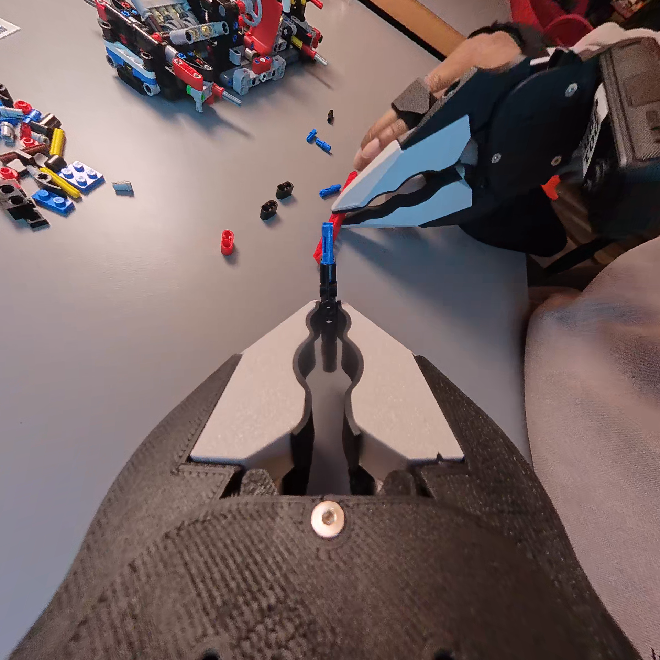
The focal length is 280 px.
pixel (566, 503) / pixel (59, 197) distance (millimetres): 359
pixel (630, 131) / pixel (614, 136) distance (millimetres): 5
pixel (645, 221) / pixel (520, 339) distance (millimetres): 150
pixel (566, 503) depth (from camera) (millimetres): 179
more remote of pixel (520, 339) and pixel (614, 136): pixel (520, 339)
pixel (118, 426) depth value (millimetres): 129
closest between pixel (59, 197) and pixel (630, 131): pixel (630, 131)
